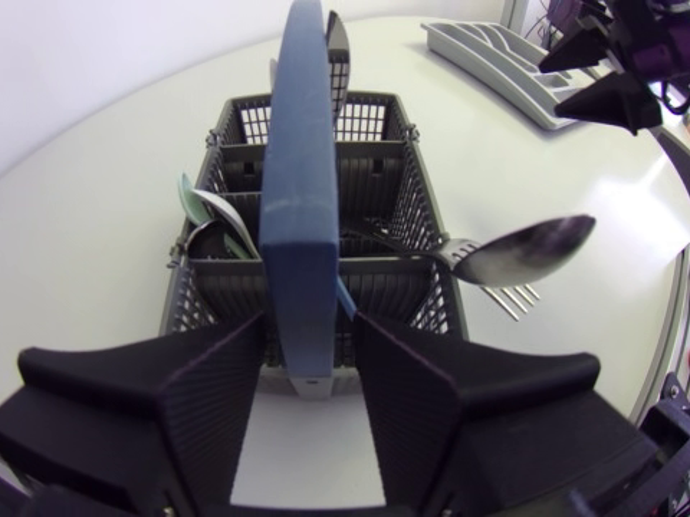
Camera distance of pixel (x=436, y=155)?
approximately 39.0 cm
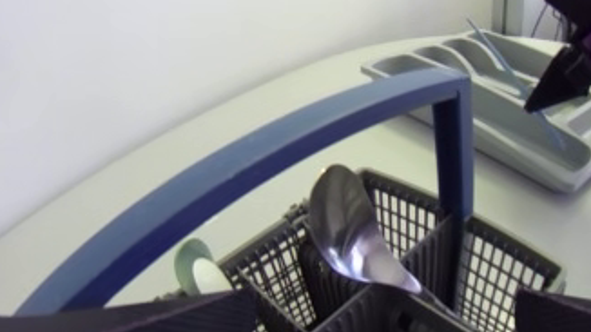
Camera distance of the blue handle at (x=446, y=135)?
approximately 18.3 cm
